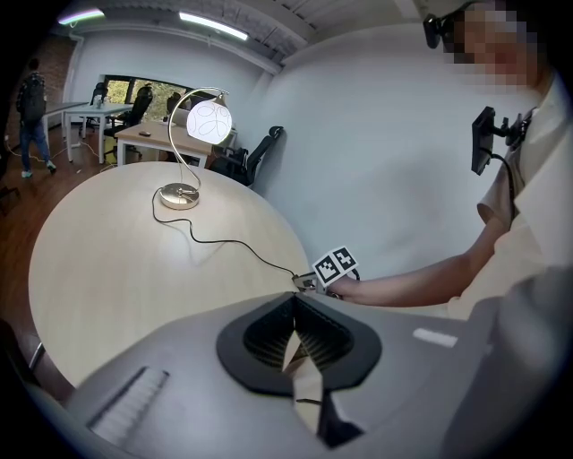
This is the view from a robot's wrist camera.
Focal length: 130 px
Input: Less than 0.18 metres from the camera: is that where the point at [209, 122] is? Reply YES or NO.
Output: NO
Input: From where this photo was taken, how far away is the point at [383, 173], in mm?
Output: around 625 millimetres
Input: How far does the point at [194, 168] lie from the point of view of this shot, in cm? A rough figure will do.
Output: around 64 centimetres
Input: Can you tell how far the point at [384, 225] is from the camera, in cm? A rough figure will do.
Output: around 62 centimetres
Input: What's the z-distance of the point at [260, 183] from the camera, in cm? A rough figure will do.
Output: around 169 centimetres
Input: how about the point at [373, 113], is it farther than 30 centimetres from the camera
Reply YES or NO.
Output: YES
